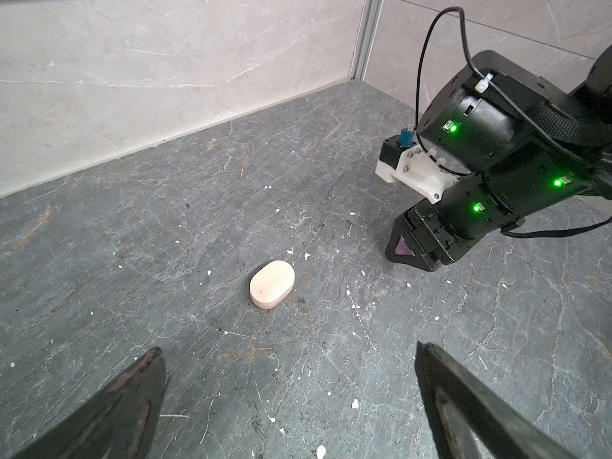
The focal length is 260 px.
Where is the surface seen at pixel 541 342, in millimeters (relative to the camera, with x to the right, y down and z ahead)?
(285, 128, 332)

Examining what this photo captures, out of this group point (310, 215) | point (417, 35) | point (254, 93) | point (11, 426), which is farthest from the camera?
point (417, 35)

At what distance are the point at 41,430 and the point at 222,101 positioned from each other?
0.54 metres

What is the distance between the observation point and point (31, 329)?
0.893ft

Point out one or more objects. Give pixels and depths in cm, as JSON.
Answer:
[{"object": "closed peach charging case", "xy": [272, 289], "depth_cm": 30.5}]

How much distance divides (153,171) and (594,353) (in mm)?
663

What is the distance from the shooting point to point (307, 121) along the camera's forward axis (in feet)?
1.90

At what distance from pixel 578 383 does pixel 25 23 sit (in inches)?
30.78

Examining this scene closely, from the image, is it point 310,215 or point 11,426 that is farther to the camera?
point 310,215

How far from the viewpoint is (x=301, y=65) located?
2.080 feet

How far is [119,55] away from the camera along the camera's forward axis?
0.38m

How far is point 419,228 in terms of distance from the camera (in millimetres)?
284

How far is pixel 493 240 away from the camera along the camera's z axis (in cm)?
42.3

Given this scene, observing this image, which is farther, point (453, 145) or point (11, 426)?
point (11, 426)

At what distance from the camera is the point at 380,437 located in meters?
0.26

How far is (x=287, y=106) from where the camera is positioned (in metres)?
0.61

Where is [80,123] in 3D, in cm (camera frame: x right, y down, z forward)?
(-37.8, -16.5, 40.2)

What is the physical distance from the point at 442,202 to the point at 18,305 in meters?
0.49
